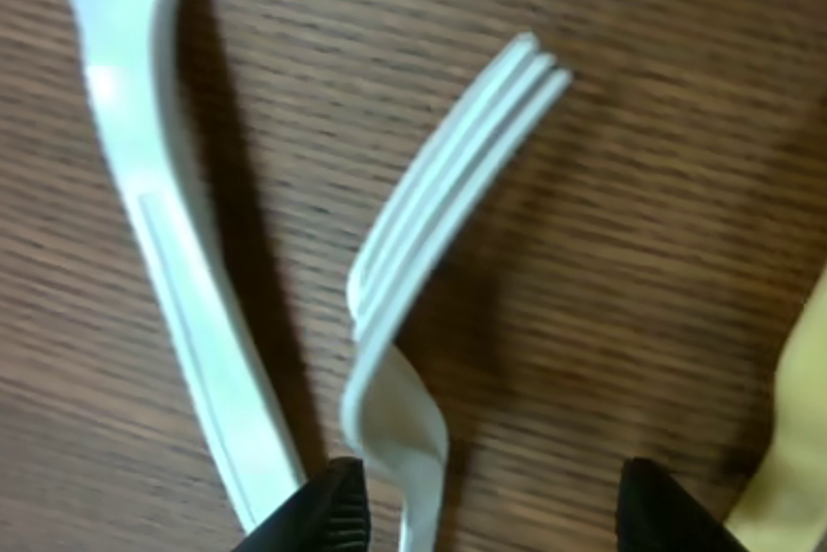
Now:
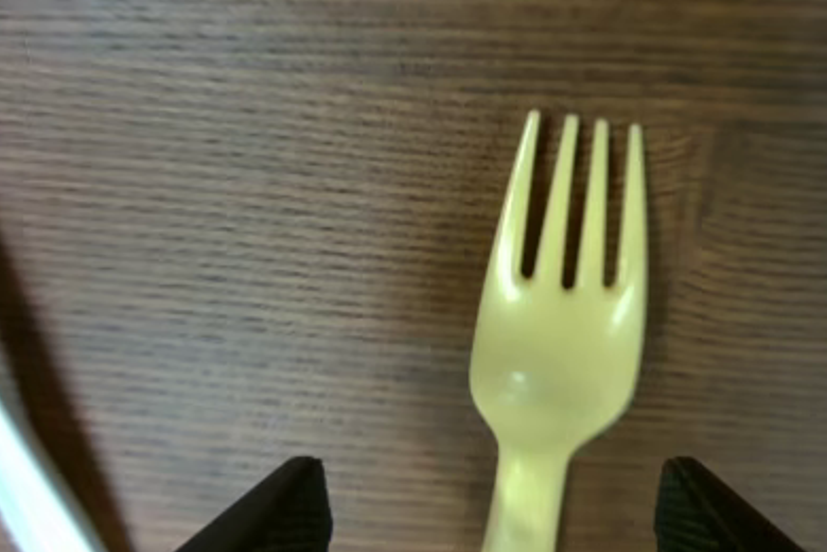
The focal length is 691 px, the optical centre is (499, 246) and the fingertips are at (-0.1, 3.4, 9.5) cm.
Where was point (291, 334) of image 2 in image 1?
[541, 256]
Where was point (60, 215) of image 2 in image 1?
[289, 56]
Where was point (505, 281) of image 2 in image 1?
out of view
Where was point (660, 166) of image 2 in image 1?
out of view
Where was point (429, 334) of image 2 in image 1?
[720, 286]
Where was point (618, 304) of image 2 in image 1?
out of view
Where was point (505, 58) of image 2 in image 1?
out of view
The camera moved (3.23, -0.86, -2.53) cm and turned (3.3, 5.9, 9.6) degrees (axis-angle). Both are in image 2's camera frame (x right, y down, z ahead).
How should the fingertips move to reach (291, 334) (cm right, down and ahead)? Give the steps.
Same point in image 1: (541, 256)
Lens distortion: small
Without the rotation = (541, 256) rotated by (-3.3, -5.9, -9.6) degrees = (475, 294)
Parallax in x = 475 - 291 = 184 px
Pixels from centre = 475 - 499 = -24 px
Depth = (focal length * move right - pixels from centre * move ahead) / parallax = (691 * 3.23 - (-24) * (-2.53)) / 184 = (2231.93 - 60.72) / 184 = 2171.21 / 184 = 11.8 cm
Right of the camera = (x - centre x) * depth / focal length = (291 - 499) * 11.8 / 691 = -3.6 cm
Down from the camera = (y - centre y) * depth / focal length = (334 - 246) * 11.8 / 691 = 1.5 cm
Offset = (right, down, depth) - fingertips = (-3.6, 1.5, 11.8) - (-0.1, 3.4, 9.5) = (-3.5, -1.9, 2.3) cm
Between the fingers? no
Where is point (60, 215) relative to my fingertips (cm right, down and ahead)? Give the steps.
Same point in image 1: (289, 56)
Lens distortion: small
Without the rotation = (289, 56) rotated by (-3.3, -5.9, -9.6) degrees = (185, 136)
Parallax in x = 185 - 60 = 125 px
Pixels from centre = 185 - 499 = -314 px
Depth = (focal length * move right - pixels from centre * move ahead) / parallax = (691 * 3.23 - (-314) * (-2.53)) / 125 = (2231.93 - 794.42) / 125 = 1437.51 / 125 = 11.5 cm
Right of the camera = (x - centre x) * depth / focal length = (60 - 499) * 11.5 / 691 = -7.3 cm
Down from the camera = (y - centre y) * depth / focal length = (215 - 246) * 11.5 / 691 = -0.5 cm
Offset = (right, down, depth) - fingertips = (-7.3, -0.5, 11.5) - (-0.1, 3.4, 9.5) = (-7.2, -3.9, 2.0) cm
Between the fingers? no
